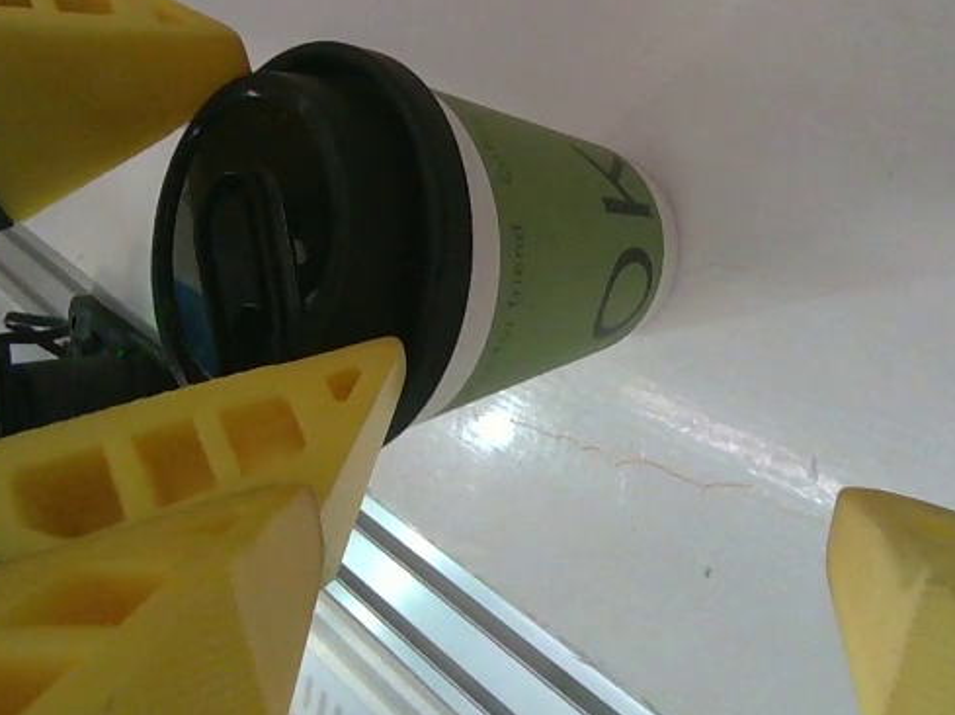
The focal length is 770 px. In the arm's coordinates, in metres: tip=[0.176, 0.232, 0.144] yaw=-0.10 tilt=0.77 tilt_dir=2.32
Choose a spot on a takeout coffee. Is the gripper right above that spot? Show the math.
Takeout coffee: pixel (530, 270)
Going straight down, the gripper lands at: (873, 382)
Error right in the picture ≈ -0.045 m
Error up in the picture ≈ 0.030 m
Picture right, in the arm's axes = (cos(yaw), sin(yaw)) = (cos(-0.10), sin(-0.10)) = (0.995, -0.100)
Picture up, in the arm's axes = (-sin(yaw), cos(yaw)) = (0.100, 0.995)
Move = error right × picture right + error up × picture up = -0.045 × (0.995, -0.100) + 0.030 × (0.100, 0.995) = (-0.042, 0.034) m
Target = tip + move = (0.176, 0.232) + (-0.042, 0.034) = (0.134, 0.266) m
Distance to move = √((-0.042)² + 0.034²) = 0.054 m
Lined up (within 0.02 m)? 0.054 ≥ 0.02, so no
